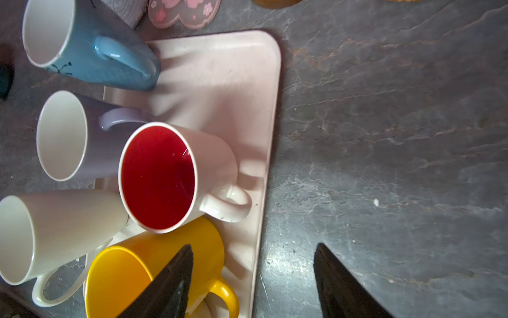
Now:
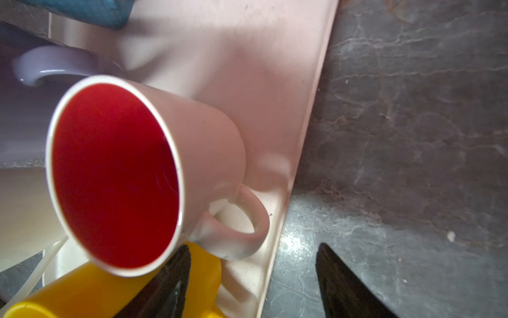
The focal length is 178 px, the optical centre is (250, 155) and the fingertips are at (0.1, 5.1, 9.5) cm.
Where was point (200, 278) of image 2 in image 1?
[205, 259]
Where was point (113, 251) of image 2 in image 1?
[155, 221]
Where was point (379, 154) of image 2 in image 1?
[322, 152]
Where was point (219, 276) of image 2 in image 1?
[222, 257]
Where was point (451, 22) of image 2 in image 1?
[348, 69]
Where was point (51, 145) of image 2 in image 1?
[122, 162]
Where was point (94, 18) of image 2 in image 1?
[136, 87]
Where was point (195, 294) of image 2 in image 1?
[202, 270]
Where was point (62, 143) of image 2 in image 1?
[128, 161]
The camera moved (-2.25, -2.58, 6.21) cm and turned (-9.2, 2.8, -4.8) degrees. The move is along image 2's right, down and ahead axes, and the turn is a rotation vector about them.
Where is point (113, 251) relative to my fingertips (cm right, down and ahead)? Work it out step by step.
Same point in image 1: (155, 221)
Lens distortion: small
Without the rotation = (155, 221) rotated by (9.2, -2.8, 4.8) degrees = (144, 183)
Shift in y = 183 − 251 = -68 px
Pixels from centre = 183 − 155 = 28 px
Depth = (focal length × move down − pixels from centre × move ahead) ÷ shift = (178 × (-2.58) − 28 × 6.21) ÷ (-68) = (-459.24 − 173.88) ÷ (-68) = -633.12 ÷ (-68) = 9.3 cm
Right of the camera ≈ -7.2 cm
Down from the camera ≈ 4.7 cm
From the fingertips = (right, down, depth) − fingertips = (-7.2, 4.7, 9.3) − (0.1, 5.1, 9.5) = (-7.3, -0.4, -0.2) cm
Would closing now pinch that exact spot? no
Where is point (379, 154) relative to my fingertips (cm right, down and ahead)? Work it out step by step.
Same point in image 1: (322, 152)
Lens distortion: small
Without the rotation = (322, 152) rotated by (9.2, -2.8, 4.8) degrees = (314, 129)
Shift in x = 314 − 379 = -65 px
Pixels from centre = 314 − 250 = 64 px
Depth = (focal length × move right − pixels from centre × move ahead) ÷ shift = (178 × (-2.25) − 64 × 6.21) ÷ (-65) = (-400.5 − 397.44) ÷ (-65) = -797.94 ÷ (-65) = 12.3 cm
Right of the camera = (x − centre x) × depth ÷ focal length = (379 − 250) × 12.3 ÷ 178 = 8.9 cm
Down from the camera = (y − centre y) × depth ÷ focal length = (154 − 155) × 12.3 ÷ 178 = -0.1 cm
From the fingertips = (right, down, depth) − fingertips = (8.9, -0.1, 12.3) − (0.1, 5.1, 9.5) = (8.8, -5.2, 2.8) cm
Would closing now pinch that exact spot? no
